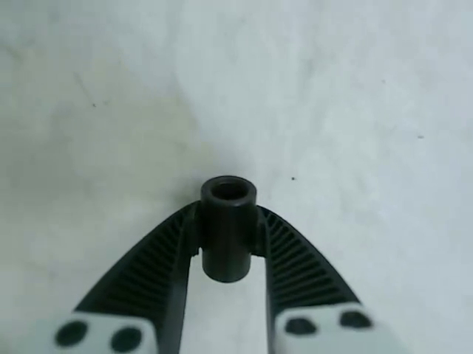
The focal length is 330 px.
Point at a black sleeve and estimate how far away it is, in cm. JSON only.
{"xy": [228, 229], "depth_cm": 11.9}
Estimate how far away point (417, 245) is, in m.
0.159
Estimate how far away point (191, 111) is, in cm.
12.8
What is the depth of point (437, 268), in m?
0.166
